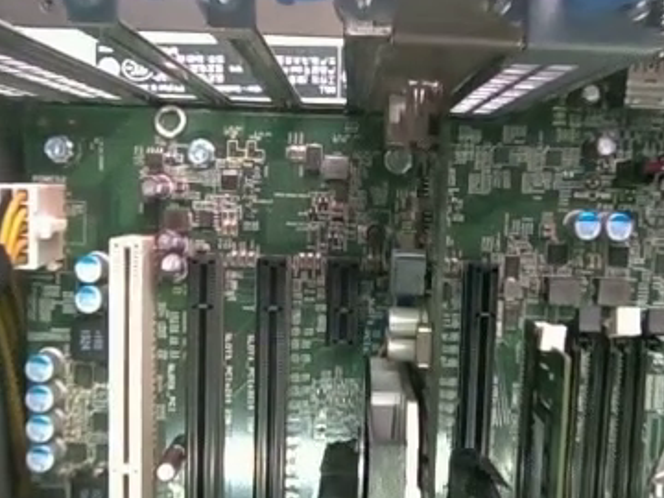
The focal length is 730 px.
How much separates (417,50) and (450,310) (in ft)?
0.381

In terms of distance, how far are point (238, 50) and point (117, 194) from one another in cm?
10.4

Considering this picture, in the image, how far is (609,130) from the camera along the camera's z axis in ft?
0.696

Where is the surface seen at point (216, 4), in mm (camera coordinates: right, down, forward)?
(-17, -36, 107)

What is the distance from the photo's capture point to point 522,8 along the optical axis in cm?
10.5

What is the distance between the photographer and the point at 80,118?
217mm

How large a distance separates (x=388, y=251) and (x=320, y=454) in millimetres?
66

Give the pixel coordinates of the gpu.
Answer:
(395, 484)

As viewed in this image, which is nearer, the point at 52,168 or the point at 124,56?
the point at 124,56

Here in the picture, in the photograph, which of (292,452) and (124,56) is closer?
(124,56)

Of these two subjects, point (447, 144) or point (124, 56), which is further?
point (447, 144)

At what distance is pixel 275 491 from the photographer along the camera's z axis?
0.224m

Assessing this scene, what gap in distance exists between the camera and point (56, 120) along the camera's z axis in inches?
8.54

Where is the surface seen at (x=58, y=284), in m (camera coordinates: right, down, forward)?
(-0.082, 0.011, 0.221)

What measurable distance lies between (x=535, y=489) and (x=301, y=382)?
8.0cm

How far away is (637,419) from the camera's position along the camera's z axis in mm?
217

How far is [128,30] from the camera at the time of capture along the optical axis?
114mm

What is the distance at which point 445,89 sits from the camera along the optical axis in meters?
0.156
